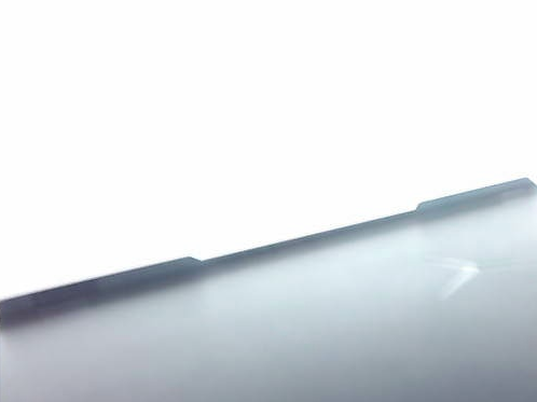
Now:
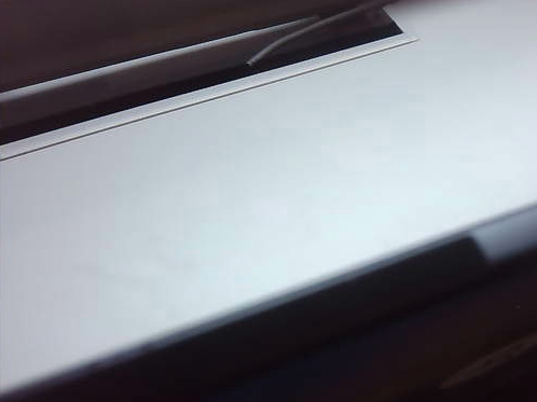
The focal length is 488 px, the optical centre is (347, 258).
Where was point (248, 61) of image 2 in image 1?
out of view
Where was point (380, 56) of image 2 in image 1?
out of view
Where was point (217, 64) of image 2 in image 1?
out of view
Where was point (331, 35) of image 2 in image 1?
out of view
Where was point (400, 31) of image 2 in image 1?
out of view
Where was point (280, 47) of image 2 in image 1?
out of view
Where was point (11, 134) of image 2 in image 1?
out of view
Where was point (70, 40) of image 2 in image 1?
out of view
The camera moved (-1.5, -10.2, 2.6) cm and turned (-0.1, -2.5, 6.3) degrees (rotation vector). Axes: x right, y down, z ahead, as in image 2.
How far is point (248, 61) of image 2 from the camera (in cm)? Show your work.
Same point in image 1: out of view, so can't triangulate
Estimated depth ~ 45.5 cm
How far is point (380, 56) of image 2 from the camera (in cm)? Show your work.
Same point in image 1: out of view, so can't triangulate
Estimated depth ~ 48.3 cm
